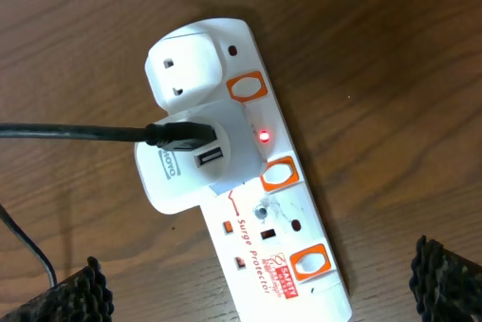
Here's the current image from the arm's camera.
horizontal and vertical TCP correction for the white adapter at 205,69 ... 2.6 cm to the left; 4.9 cm up
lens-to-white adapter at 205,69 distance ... 18.0 cm
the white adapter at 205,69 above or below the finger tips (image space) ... above
